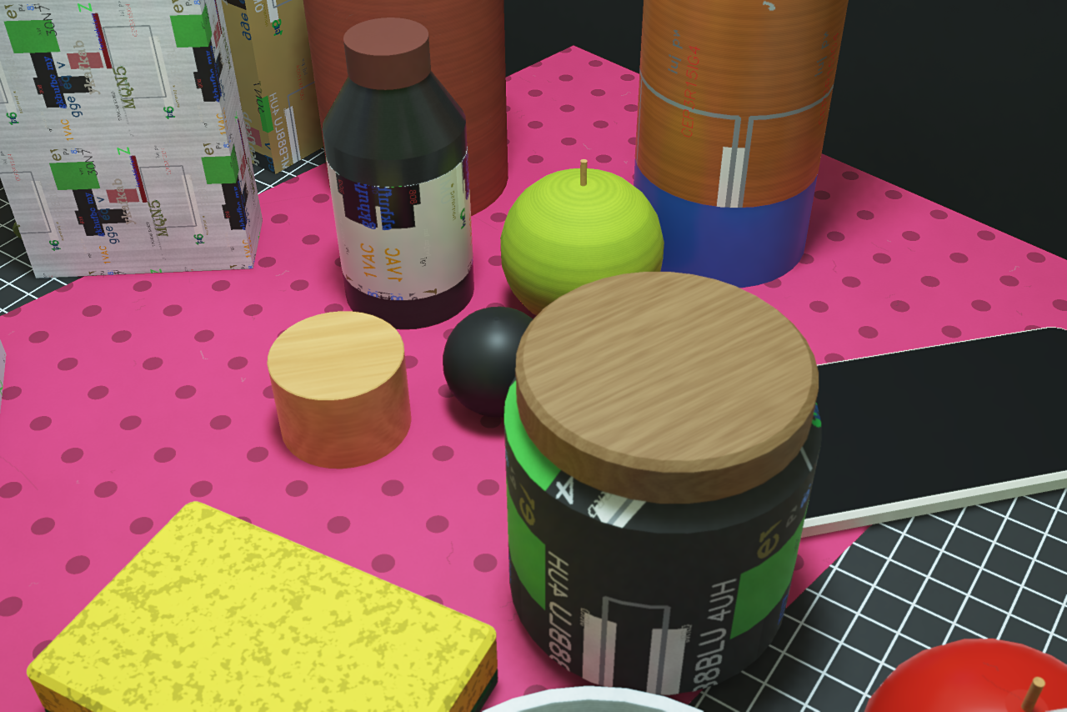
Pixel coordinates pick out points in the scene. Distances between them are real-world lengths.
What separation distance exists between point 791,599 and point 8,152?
1.101ft

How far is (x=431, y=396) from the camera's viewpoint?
1.439 ft

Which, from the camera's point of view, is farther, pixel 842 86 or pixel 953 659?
pixel 842 86

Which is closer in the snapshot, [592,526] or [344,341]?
[592,526]

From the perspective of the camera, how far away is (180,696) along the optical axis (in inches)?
12.35

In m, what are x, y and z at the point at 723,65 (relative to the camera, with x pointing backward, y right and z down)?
(-0.423, 0.068, -0.105)

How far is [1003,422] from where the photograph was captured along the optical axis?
41.4cm

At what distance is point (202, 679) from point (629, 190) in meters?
0.233

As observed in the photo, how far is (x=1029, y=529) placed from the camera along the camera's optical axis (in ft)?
1.272

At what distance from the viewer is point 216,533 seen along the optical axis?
1.170 feet

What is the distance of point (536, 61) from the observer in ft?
2.935

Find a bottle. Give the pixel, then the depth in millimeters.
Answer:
(399,180), 423 millimeters

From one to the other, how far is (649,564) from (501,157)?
27.7cm

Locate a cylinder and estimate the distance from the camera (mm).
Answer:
(340, 388), 393 mm

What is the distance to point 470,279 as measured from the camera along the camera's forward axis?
477mm

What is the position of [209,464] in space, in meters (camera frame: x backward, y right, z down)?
(-0.413, -0.114, 0.038)

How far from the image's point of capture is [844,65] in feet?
2.464

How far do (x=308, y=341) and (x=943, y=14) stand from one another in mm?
473

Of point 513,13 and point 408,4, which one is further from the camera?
point 513,13
